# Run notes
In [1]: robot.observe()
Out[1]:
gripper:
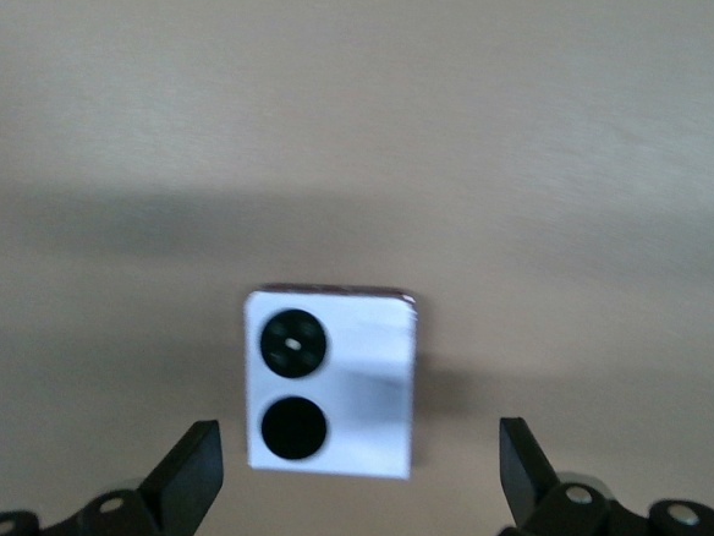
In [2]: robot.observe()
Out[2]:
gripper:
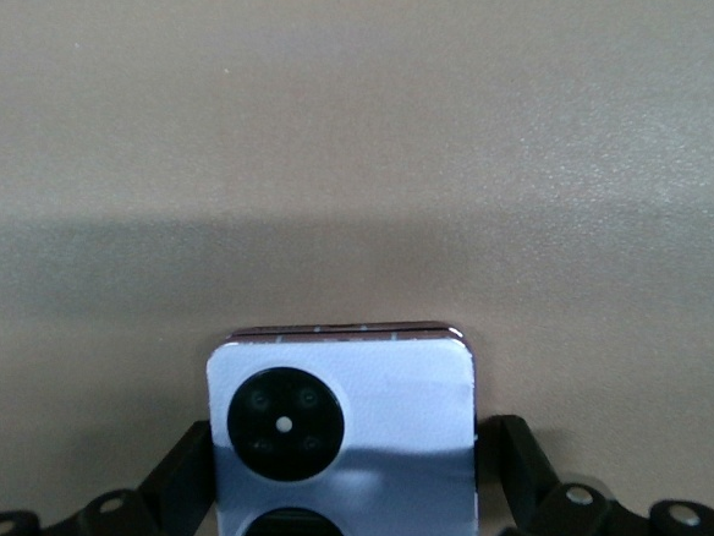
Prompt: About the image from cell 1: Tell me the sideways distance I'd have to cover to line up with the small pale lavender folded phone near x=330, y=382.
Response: 16 mm left

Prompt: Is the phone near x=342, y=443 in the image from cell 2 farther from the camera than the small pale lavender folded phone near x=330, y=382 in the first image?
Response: No

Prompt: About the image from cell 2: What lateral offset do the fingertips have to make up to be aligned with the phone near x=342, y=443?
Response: 3 mm left

